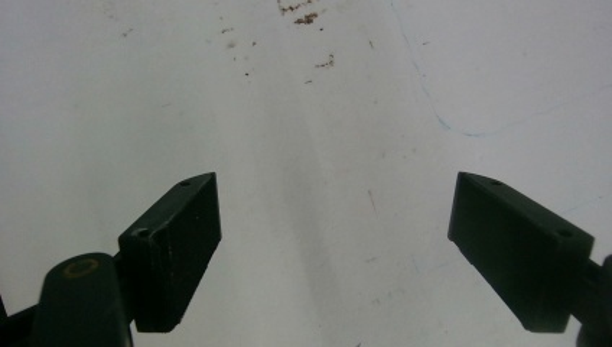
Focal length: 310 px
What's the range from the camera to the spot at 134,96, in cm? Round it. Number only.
20
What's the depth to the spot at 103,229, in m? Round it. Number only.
0.20
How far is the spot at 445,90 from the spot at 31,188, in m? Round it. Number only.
0.28
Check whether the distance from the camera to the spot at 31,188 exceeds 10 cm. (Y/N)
Y
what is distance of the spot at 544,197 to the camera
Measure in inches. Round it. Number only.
9
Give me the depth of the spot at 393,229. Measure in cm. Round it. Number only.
21
